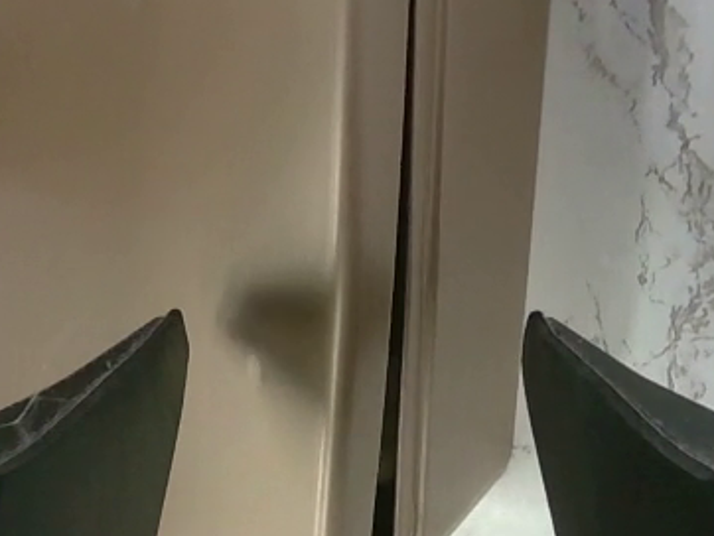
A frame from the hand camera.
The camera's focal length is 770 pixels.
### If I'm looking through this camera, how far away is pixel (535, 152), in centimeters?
18.7 cm

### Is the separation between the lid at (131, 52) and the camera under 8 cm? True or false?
False

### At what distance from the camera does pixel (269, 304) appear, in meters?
0.149 m

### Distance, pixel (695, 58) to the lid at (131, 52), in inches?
4.8 in

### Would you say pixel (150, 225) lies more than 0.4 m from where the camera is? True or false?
False

